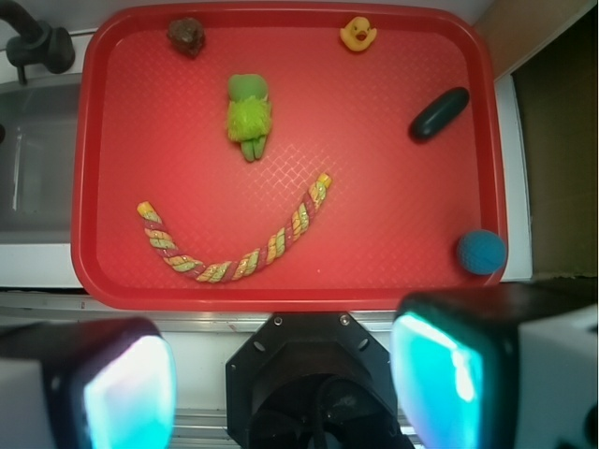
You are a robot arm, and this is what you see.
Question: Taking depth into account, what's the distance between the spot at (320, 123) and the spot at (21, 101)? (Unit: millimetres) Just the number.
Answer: 324

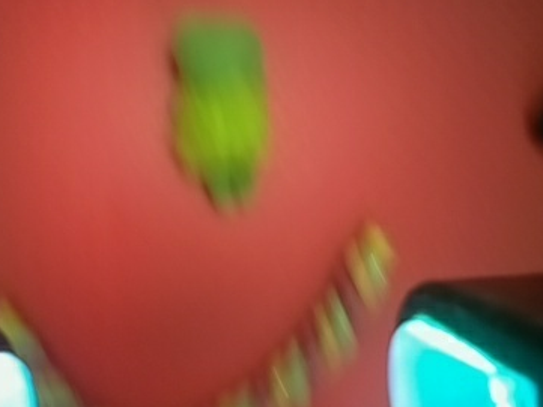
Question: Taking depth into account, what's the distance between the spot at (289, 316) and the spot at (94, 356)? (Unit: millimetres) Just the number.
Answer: 90

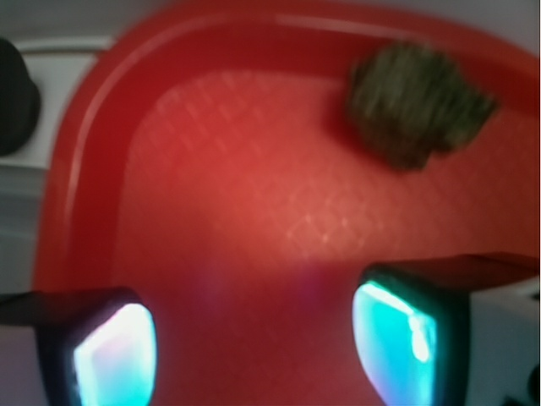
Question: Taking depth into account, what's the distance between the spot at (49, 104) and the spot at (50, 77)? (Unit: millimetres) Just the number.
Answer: 12

